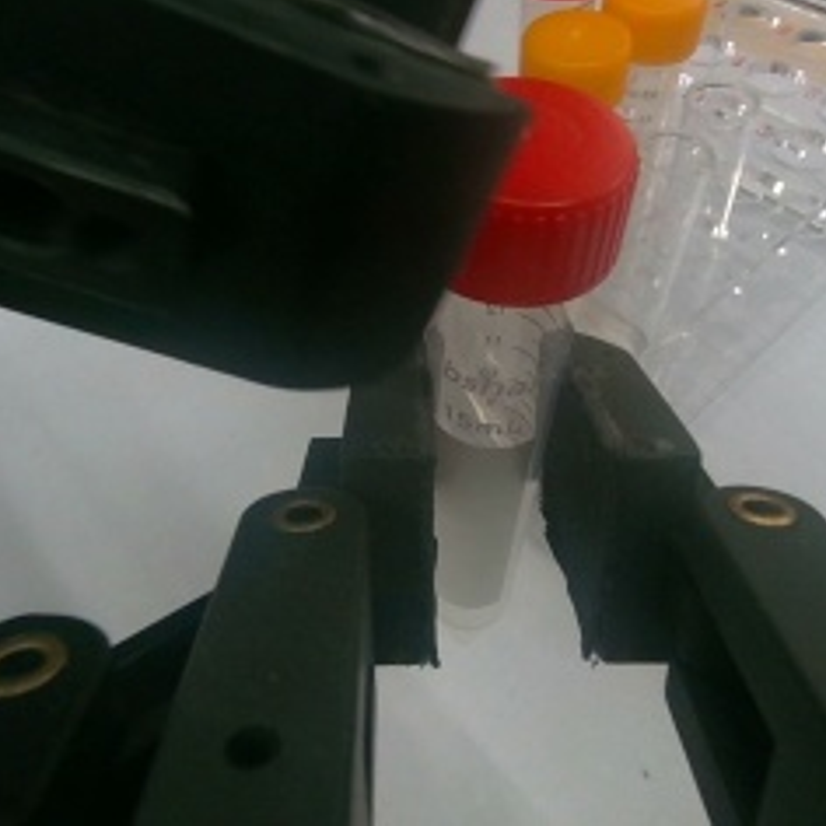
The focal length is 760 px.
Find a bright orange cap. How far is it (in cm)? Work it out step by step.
Position in the image: (575, 40)
Opposite edges: (525, 31), (627, 65)
Size in the image = sqrt((627 - 525)^2 + (65 - 31)^2) = 108 px
True size ≈ 2.1 cm
Distance from the camera = focal length * true size / size in the image = 760 * 2.1 / 108 = 14.8 cm
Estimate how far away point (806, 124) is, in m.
0.21
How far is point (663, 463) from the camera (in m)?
0.07
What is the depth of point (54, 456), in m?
0.23
